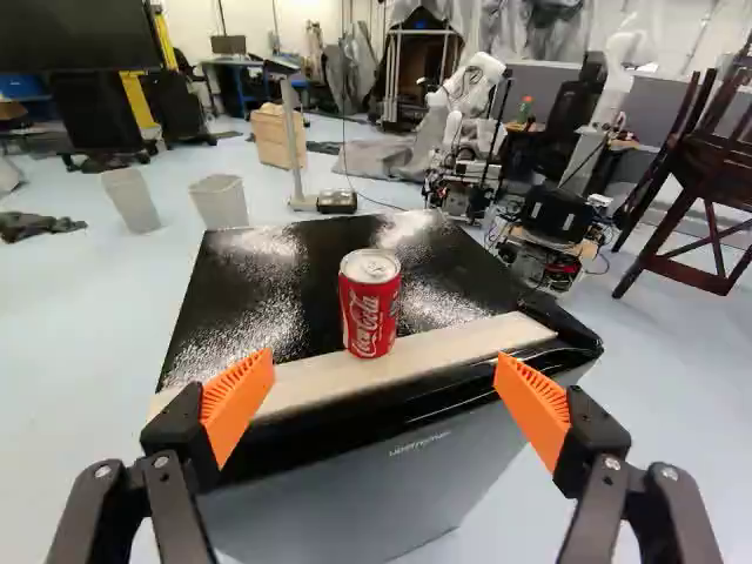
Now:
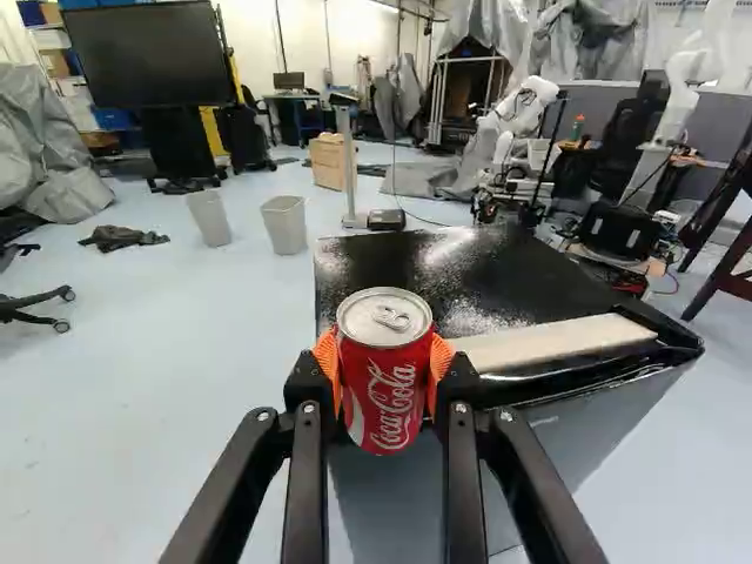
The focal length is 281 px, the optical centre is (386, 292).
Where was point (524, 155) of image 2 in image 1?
[474, 136]
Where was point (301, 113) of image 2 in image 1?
[244, 81]
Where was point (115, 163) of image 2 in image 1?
[25, 138]
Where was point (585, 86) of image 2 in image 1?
[529, 66]
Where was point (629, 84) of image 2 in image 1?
[571, 65]
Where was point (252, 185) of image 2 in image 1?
[187, 161]
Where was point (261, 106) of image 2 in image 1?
[197, 72]
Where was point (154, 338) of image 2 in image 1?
[65, 342]
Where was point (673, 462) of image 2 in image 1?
hidden
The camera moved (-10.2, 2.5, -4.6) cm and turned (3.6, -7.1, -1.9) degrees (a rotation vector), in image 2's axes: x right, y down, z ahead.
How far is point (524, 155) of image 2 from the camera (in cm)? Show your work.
Match in image 1: (474, 136)
Lens distortion: small
With the camera's turn undone = (474, 136) rotated by (-3.6, 7.1, 1.9) degrees = (515, 155)
Parallax in x = 515 - 524 = -9 px, too small to triangulate
Depth: about 230.2 cm
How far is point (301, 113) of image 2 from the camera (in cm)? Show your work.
Match in image 1: (244, 81)
Lens distortion: small
With the camera's turn undone = (244, 81) rotated by (-3.6, 7.1, 1.9) degrees = (296, 113)
Parallax in x = 296 - 301 = -5 px, too small to triangulate
Depth: about 597.6 cm
